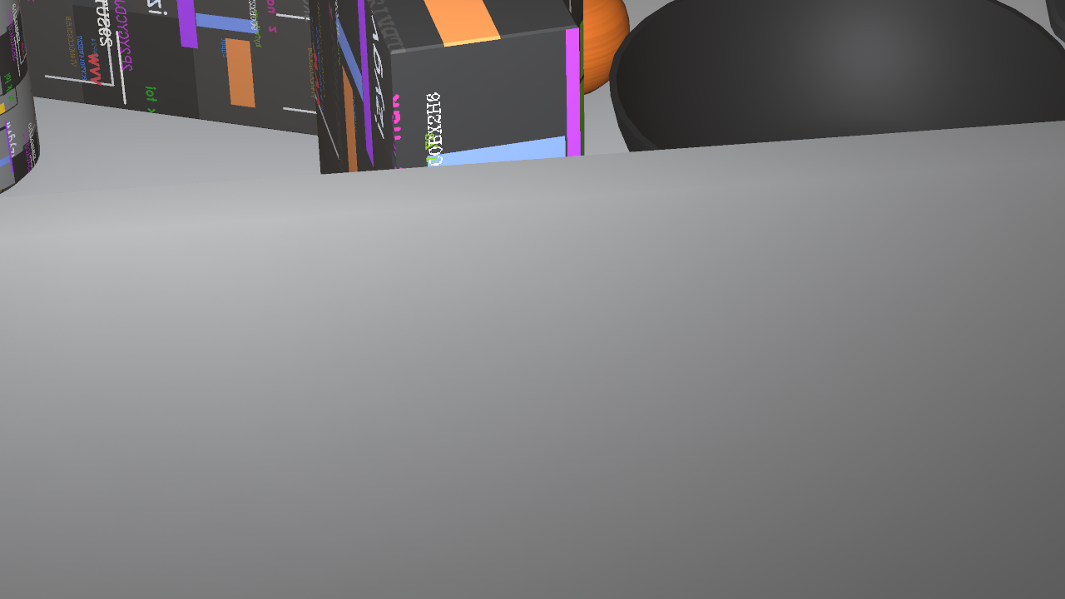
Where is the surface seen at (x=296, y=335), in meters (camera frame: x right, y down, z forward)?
(-0.064, 0.010, 0.796)

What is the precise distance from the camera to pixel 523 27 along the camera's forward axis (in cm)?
92.9

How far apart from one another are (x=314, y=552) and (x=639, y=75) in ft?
1.388

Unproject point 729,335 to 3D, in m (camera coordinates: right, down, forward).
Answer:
(0.055, 0.010, 0.811)

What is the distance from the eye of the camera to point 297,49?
126.0cm

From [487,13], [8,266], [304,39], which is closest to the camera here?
[8,266]

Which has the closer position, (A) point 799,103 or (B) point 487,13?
(B) point 487,13

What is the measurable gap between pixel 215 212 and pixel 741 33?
0.515 meters

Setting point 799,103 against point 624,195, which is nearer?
point 624,195

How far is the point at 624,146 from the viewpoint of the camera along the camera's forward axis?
50.03 inches

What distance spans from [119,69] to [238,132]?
0.060 m

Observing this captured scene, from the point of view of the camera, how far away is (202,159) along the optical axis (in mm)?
1269

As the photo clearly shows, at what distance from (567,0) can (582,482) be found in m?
0.323

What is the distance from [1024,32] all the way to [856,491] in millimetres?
417

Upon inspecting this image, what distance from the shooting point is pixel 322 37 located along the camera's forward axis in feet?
3.492

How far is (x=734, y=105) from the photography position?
1251mm

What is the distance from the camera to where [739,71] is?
1253mm

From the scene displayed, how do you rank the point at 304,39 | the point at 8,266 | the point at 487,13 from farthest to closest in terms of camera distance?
the point at 304,39, the point at 487,13, the point at 8,266

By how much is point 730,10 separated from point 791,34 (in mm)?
30

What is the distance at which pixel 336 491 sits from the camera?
2.715 feet

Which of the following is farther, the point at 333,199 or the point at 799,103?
the point at 799,103

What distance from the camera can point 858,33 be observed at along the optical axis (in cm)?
125.8

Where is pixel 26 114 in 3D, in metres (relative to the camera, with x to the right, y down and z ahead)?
(-0.214, -0.078, 1.239)
